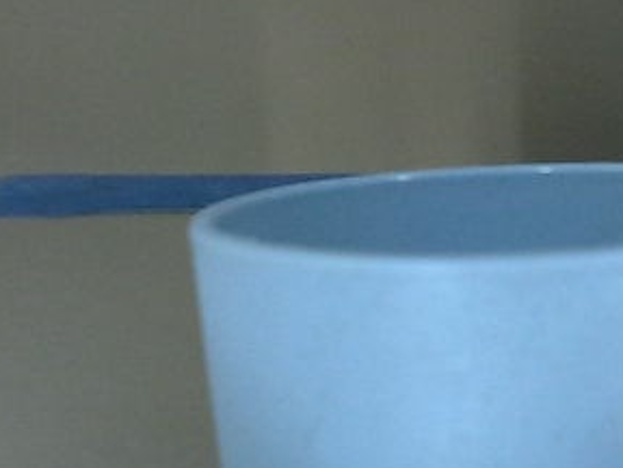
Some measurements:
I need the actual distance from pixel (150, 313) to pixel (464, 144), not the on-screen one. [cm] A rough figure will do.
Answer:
8 cm
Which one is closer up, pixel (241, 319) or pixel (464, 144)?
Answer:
Pixel (241, 319)
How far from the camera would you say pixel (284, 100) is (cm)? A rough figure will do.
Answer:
24 cm
